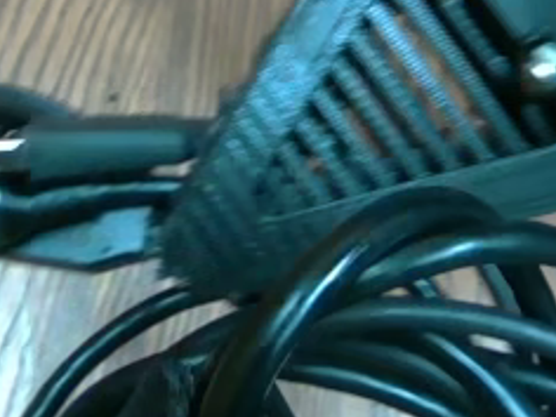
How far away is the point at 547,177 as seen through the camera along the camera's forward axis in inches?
4.37

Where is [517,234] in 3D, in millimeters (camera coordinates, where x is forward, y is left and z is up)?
(103, -31, -3)

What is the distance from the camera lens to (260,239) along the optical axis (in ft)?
0.394

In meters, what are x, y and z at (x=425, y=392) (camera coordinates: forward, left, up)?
(0.097, -0.018, -0.022)

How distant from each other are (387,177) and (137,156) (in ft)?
0.128

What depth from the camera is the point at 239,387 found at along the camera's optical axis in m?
0.081

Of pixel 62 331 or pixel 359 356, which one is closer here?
pixel 359 356

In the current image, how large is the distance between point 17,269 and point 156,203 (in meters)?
0.175

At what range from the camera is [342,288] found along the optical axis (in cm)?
9.1

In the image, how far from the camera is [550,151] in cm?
11.0

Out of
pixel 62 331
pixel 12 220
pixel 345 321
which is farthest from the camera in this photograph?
pixel 62 331

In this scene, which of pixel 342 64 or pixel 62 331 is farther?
pixel 62 331

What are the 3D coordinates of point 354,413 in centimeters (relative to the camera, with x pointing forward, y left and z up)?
(29.4, -2.7, -7.5)

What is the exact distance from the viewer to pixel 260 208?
0.390ft

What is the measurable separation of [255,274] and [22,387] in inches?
7.18

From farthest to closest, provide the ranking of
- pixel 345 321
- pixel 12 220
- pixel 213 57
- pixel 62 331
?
pixel 213 57 → pixel 62 331 → pixel 12 220 → pixel 345 321

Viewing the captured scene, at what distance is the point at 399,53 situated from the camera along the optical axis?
0.111 m

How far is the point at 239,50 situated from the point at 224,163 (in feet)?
0.712

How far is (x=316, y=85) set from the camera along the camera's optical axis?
11.3 cm

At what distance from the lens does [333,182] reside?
0.117 metres

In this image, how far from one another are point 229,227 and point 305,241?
0.012 metres

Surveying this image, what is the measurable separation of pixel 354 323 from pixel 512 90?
0.140 feet

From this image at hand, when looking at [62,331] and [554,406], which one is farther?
[62,331]
